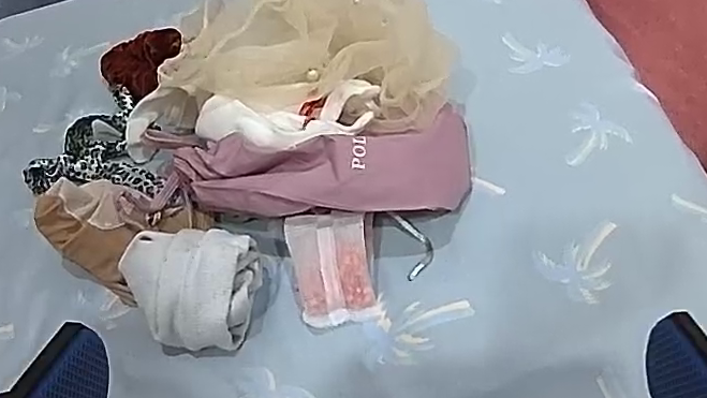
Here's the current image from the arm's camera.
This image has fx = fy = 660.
To touch the rolled white sock located at (199, 291), would the camera have to travel farther than the dark red scrunchie is from it? No.
If the image were spun a whole turn in its own plane, would the dark red scrunchie lie to the left or right of the pink face mask? Left.
Turning the photo upside down by flipping it top to bottom, on which side would the dark red scrunchie appear, left or right? Left.
If someone blew on the rolled white sock located at (199, 291) from the side facing the middle of the photo, which way would it drift in the image, right or left? Left.
If the camera were pointing due north, would the tan stocking be east or west of the rolled white sock located at (199, 291)? West.
From the viewpoint of someone standing in front of the camera but facing away from the lens, on which side, left or right, does the tan stocking sit relative to the pink face mask? Left.
